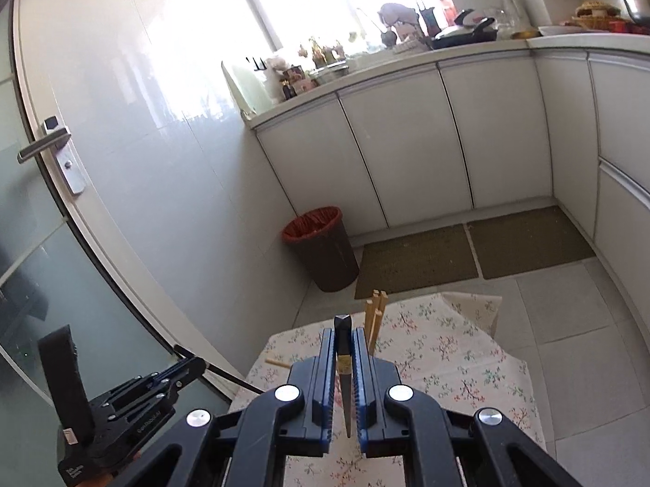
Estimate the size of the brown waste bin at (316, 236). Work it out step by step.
True span ≈ 37.1 cm
Edge pixels: (307, 212), (332, 291)
Span in the image = √((332 - 307)² + (291 - 212)²) = 83 px
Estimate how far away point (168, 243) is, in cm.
67.1
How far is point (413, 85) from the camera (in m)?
0.89
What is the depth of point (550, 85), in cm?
67.2
